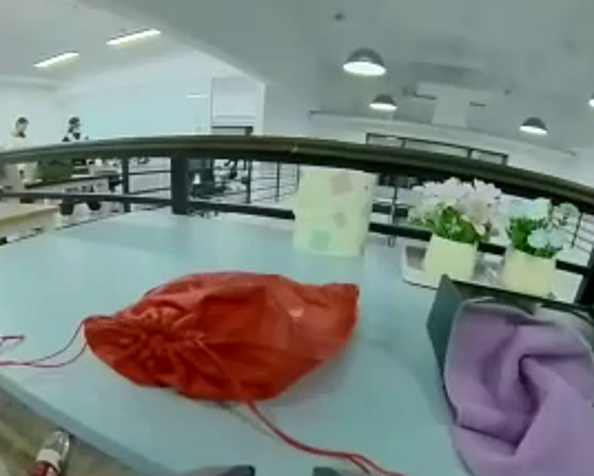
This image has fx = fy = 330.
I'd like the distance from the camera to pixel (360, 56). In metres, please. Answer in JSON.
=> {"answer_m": 3.8}
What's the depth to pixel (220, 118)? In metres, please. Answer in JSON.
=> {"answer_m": 5.5}
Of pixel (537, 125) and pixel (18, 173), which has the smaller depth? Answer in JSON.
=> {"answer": "pixel (18, 173)"}
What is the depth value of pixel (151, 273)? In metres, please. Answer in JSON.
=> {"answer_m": 0.5}
